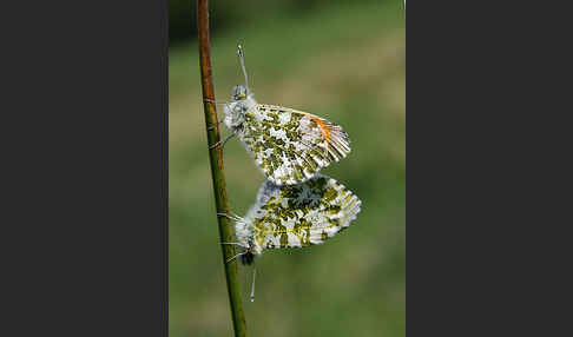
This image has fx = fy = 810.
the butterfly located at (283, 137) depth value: 16cm
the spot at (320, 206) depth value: 15cm
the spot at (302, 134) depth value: 16cm
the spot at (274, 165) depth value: 15cm
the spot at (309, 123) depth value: 16cm
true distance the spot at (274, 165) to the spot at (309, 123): 1cm
